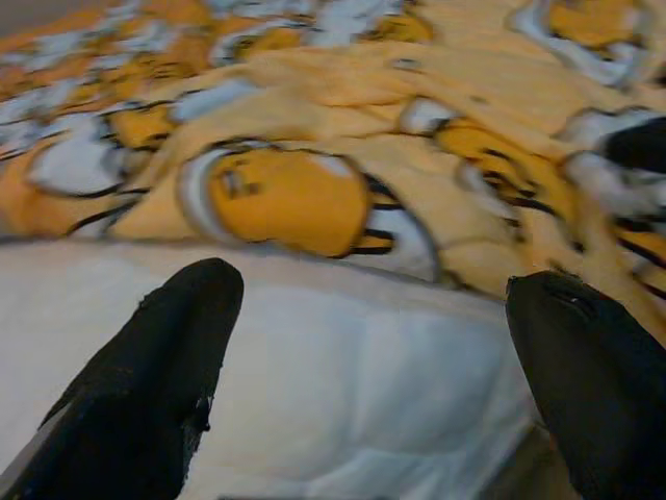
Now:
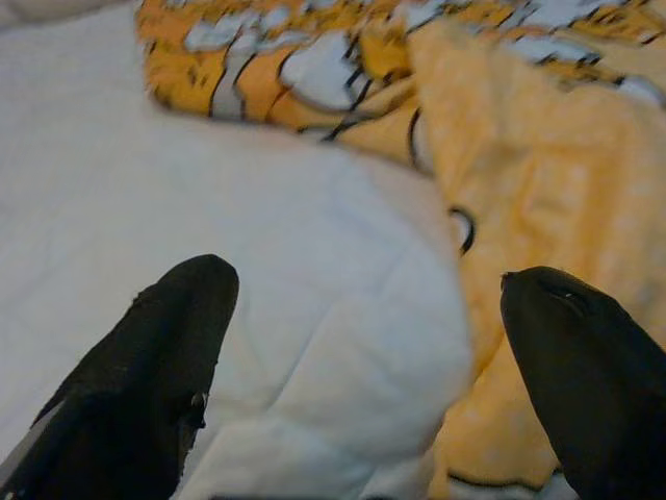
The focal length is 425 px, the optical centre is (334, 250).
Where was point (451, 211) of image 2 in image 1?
hidden
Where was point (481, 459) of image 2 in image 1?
out of view
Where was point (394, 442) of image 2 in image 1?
out of view
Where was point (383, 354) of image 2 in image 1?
out of view
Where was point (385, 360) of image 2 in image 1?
out of view
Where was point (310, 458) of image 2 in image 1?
out of view
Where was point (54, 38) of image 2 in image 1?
out of view
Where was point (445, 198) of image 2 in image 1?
hidden
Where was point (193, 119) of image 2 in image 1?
out of view
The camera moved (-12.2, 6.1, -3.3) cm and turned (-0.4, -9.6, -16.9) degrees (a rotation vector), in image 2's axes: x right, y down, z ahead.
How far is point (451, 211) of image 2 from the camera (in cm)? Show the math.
Same point in image 1: hidden, so can't triangulate
Depth by eye ≈ 32.0 cm
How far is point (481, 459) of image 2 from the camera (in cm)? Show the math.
Same point in image 1: out of view, so can't triangulate
Depth by eye ≈ 25.3 cm
